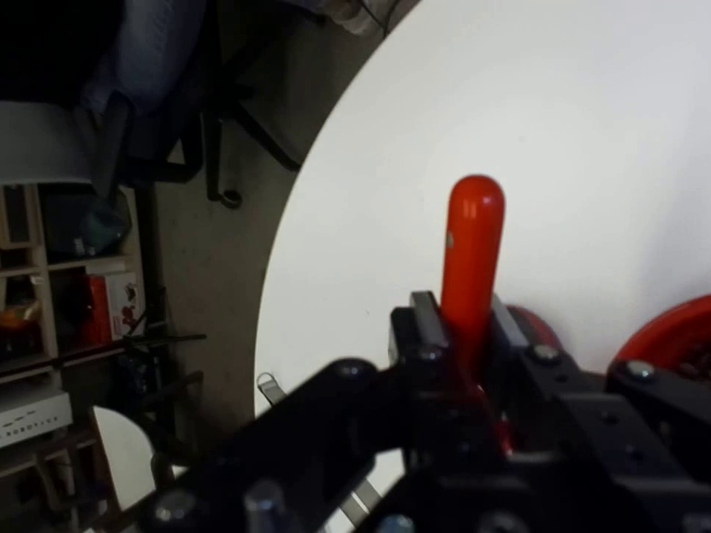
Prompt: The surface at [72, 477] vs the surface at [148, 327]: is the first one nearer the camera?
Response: Yes.

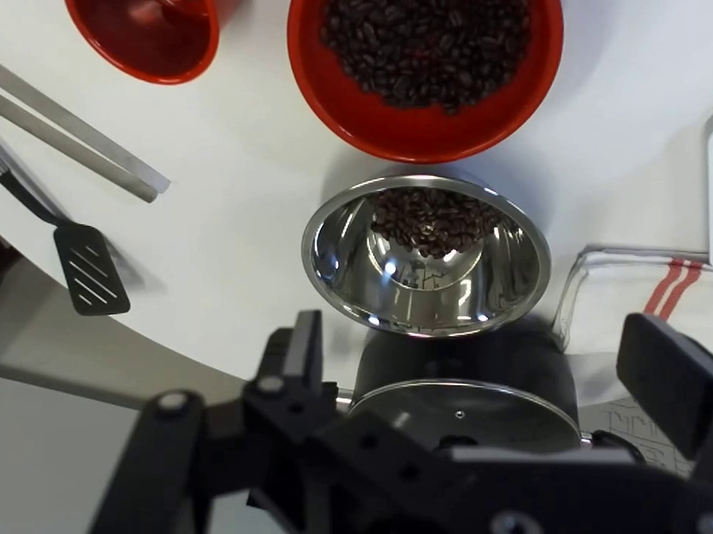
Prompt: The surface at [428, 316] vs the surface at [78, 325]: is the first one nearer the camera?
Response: Yes.

